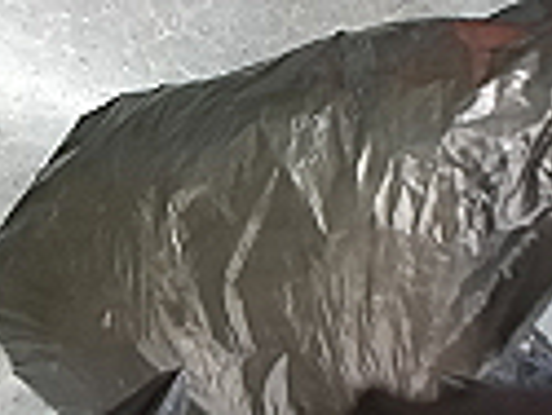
Determine whether pixel 99,125 is positioned at a distance of less than 0.11 meters from the camera.
nope
What's the camera depth reading for pixel 231,165 in m? No need to be exact. Leave out the unit.
0.15
Checking: how far is pixel 99,125 from pixel 231,165 in m? No need to be exact. Leave out the unit.
0.09
